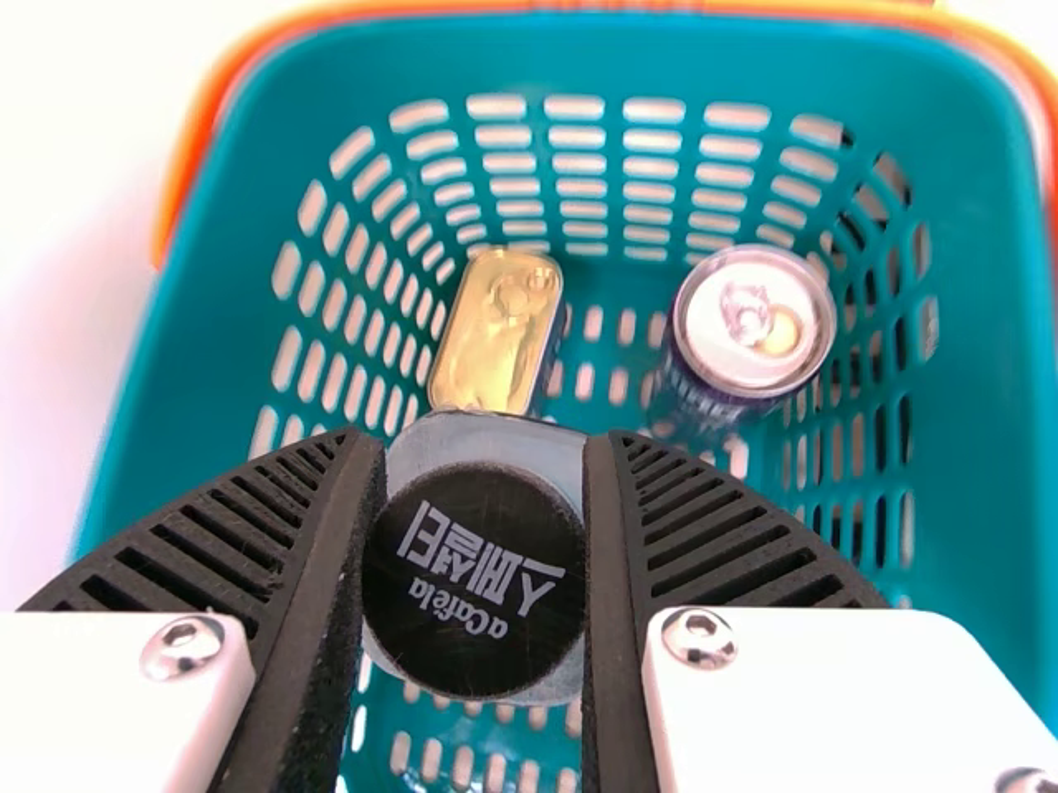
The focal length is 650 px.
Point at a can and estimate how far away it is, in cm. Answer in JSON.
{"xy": [498, 351], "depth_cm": 34.7}
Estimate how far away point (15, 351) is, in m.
0.365
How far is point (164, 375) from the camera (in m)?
0.203
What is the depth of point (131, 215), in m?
0.378
